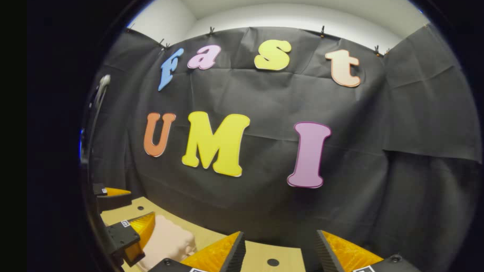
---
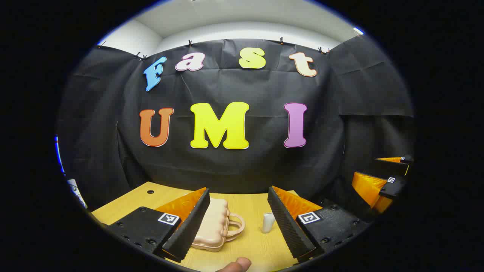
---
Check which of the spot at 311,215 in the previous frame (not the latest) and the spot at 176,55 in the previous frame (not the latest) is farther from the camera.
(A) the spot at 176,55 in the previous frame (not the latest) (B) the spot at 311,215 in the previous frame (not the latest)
A
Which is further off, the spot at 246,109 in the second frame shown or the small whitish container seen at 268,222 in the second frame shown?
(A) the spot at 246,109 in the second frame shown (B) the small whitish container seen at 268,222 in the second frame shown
A
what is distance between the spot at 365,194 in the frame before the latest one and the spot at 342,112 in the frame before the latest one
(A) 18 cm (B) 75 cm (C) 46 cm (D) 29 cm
C
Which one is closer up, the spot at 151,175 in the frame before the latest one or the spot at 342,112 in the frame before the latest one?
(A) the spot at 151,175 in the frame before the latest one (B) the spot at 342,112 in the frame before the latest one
B
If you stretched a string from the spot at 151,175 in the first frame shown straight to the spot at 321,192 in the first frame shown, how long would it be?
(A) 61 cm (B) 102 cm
B
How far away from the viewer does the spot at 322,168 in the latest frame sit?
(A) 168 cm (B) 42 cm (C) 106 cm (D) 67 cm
D
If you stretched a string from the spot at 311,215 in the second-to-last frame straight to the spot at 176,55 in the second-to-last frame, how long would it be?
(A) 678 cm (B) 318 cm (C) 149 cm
C
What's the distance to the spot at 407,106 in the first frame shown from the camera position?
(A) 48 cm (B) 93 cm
A
